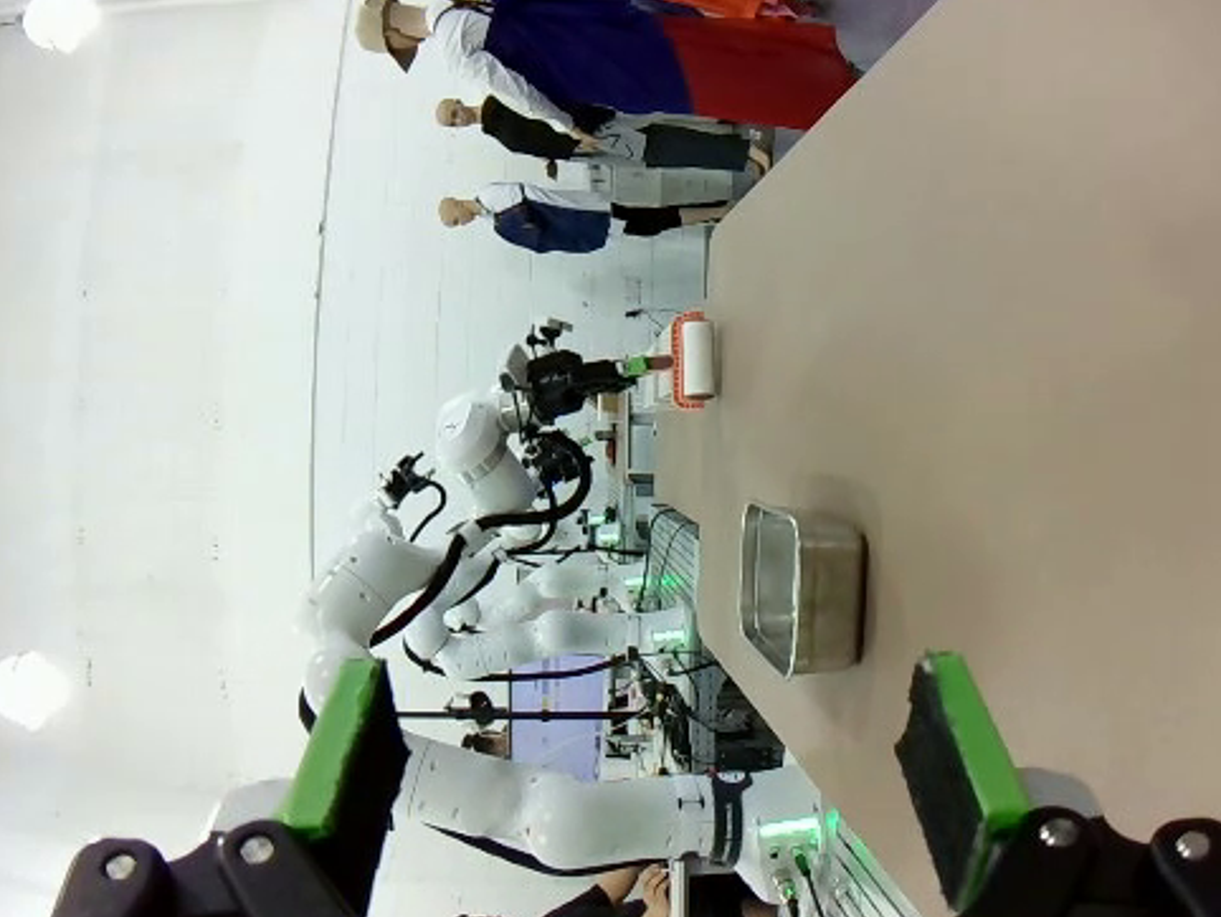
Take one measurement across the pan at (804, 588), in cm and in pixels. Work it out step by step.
Real size ≈ 12.3 cm
Opposite edges: (804, 510), (804, 675)
Size in pixels = 675 − 510 = 165 px
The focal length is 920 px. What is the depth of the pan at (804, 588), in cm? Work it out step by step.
Distance = focal length × real size ÷ size in pixels = 920 × 12.3 ÷ 165 = 68.6 cm
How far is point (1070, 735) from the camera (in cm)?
38.9
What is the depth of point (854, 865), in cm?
101.0
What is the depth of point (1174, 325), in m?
0.334
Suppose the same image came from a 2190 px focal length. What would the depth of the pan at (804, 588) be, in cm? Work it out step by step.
Distance = focal length × real size ÷ size in pixels = 2190 × 12.3 ÷ 165 = 163.3 cm
